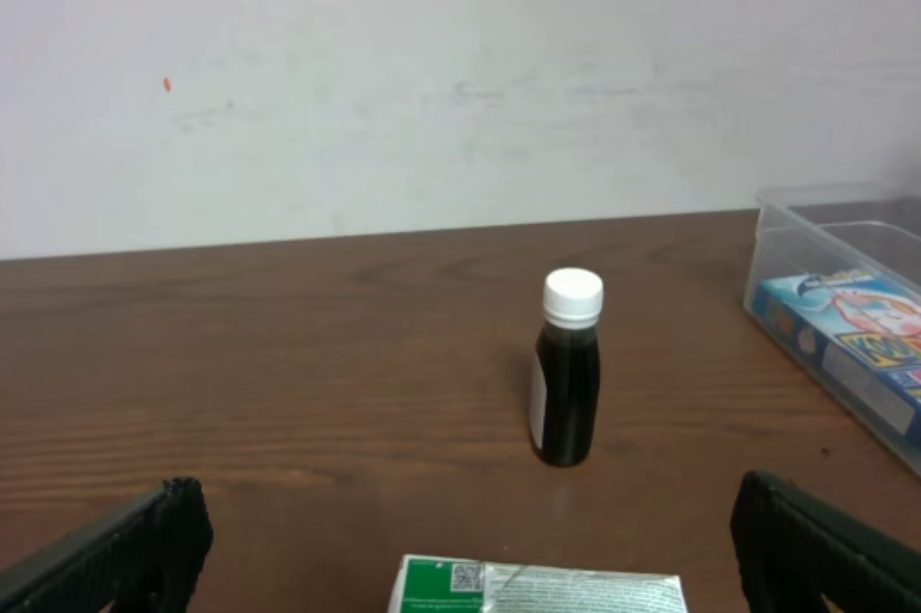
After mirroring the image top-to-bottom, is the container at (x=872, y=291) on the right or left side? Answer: Right.
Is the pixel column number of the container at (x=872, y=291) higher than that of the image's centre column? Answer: Yes.
